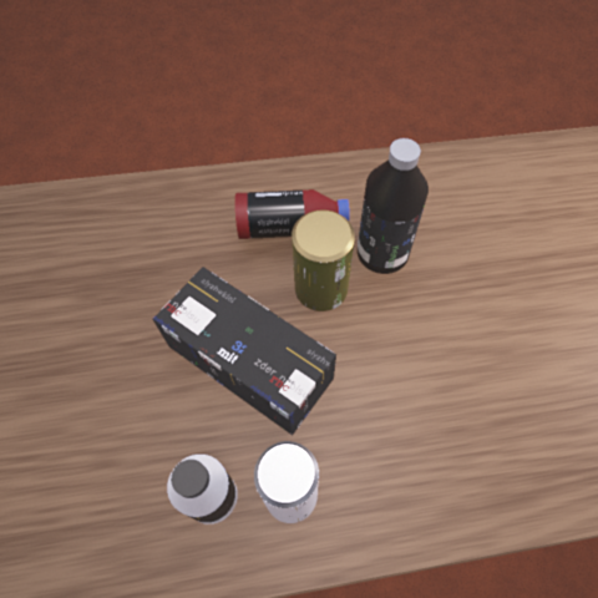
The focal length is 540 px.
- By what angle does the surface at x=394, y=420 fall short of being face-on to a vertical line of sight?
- 0°.
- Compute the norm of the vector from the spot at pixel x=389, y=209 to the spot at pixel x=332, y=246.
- 0.074m.
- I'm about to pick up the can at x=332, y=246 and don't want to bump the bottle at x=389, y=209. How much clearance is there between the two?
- 0.031m.
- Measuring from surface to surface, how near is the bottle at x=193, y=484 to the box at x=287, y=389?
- 0.071m.
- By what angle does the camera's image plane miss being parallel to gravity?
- 62°.
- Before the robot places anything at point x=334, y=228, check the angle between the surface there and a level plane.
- 0°.
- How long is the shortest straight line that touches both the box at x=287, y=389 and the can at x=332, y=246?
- 0.054m.
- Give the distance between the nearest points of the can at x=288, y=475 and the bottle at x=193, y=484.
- 0.029m.
